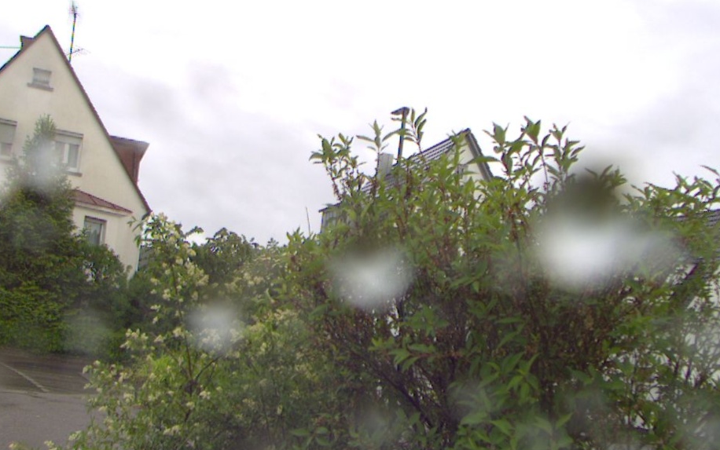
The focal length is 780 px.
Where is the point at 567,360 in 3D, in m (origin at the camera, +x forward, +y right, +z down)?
(2.07, 0.54, 0.35)

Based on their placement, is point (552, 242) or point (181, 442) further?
point (181, 442)

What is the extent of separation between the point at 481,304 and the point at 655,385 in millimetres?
491

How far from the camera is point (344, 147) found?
102 inches

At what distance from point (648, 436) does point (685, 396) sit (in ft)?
1.58

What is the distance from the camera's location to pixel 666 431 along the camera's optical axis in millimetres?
2342

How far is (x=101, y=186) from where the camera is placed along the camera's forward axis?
2769 cm

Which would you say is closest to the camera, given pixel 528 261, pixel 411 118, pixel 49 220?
pixel 528 261

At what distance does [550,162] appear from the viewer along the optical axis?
2.22 m

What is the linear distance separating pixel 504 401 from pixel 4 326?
78.6 feet

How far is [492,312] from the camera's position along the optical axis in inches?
85.8

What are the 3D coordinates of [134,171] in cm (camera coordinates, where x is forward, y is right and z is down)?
(2894, -849, -191)

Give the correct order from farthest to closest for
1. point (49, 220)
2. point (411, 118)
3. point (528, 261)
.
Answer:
point (49, 220) → point (411, 118) → point (528, 261)

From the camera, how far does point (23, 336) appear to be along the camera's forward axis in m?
23.2

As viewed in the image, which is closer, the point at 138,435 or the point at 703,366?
the point at 703,366

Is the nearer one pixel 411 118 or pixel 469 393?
pixel 469 393

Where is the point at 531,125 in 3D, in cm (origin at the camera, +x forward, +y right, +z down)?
(224, 46, -25)

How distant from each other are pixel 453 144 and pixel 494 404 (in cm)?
83

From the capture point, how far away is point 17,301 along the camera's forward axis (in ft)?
76.0

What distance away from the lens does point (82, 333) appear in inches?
938

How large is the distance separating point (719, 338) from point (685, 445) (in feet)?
1.12

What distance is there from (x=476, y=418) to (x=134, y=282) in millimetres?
25697

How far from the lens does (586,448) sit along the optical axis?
6.63 feet
